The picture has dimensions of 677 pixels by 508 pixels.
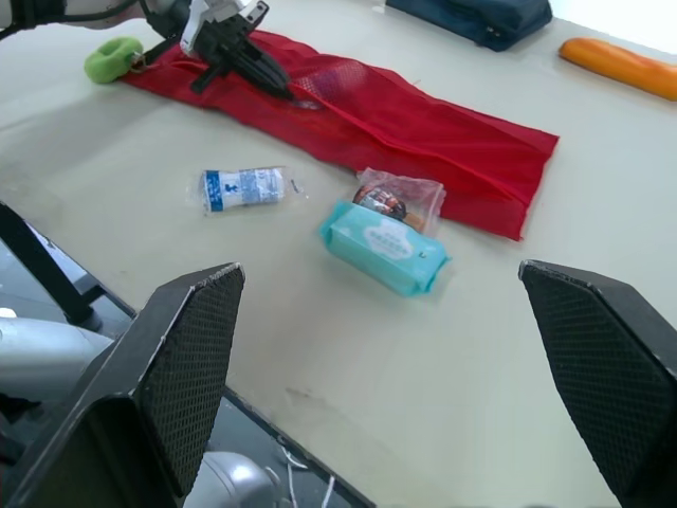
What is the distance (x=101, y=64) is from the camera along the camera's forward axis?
44.0cm

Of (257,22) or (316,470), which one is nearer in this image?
(316,470)

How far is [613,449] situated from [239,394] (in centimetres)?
21.9

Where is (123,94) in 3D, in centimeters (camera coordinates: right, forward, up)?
(-23.6, 44.2, 17.4)

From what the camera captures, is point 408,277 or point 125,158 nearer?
point 408,277

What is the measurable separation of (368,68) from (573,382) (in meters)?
0.45

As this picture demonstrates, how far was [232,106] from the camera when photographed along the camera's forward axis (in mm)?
427

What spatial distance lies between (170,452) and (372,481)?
190 millimetres

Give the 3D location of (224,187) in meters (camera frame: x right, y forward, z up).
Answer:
(-0.095, 0.338, 0.055)

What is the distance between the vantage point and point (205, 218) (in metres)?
0.34

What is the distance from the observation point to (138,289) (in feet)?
0.97

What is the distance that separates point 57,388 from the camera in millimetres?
442

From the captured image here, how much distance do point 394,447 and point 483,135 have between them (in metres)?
0.31

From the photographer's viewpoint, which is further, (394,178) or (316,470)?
(394,178)

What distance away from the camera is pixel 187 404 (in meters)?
0.07

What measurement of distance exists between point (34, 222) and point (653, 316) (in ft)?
1.32

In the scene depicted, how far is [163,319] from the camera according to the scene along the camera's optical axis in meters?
0.07

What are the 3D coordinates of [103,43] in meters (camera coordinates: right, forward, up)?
(-0.292, 0.500, 0.260)

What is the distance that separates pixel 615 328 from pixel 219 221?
0.31 m

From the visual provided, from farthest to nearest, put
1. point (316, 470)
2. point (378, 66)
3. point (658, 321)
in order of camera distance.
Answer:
point (378, 66), point (316, 470), point (658, 321)

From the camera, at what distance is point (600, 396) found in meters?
0.07

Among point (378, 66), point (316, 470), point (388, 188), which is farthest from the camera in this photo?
point (378, 66)

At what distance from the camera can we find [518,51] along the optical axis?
0.56 meters
